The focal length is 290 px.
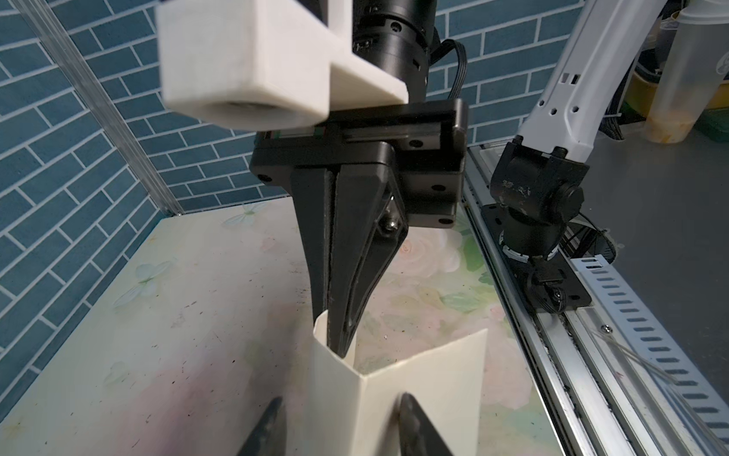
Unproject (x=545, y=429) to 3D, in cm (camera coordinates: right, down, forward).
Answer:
(17.2, 18.0, 28.7)

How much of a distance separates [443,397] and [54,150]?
75.4 centimetres

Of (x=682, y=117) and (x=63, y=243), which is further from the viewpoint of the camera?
(x=682, y=117)

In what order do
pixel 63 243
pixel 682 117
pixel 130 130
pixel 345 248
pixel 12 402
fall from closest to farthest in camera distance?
pixel 345 248, pixel 12 402, pixel 63 243, pixel 682 117, pixel 130 130

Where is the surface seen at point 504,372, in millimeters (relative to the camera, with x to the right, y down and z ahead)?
(152, 149, 329)

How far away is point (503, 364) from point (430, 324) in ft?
0.291

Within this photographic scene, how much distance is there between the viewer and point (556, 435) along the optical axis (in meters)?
0.288

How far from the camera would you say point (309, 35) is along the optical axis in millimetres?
68

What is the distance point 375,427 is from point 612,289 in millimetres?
419

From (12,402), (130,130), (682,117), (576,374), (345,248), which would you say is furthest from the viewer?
(130,130)

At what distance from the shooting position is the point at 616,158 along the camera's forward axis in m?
0.570

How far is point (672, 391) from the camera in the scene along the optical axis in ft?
0.971

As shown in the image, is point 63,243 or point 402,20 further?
point 63,243

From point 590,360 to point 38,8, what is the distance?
97.8 cm

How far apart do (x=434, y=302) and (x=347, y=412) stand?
33.7 cm

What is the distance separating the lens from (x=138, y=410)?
348mm

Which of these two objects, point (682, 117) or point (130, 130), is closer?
point (682, 117)

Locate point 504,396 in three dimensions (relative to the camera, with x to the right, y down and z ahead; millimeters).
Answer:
(144, 165, 310)

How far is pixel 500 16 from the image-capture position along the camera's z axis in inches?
21.35

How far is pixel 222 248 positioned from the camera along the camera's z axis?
57.2 cm

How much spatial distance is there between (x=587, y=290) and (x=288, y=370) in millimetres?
389

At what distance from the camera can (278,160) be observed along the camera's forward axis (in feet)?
0.448

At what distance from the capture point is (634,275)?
39.3 cm
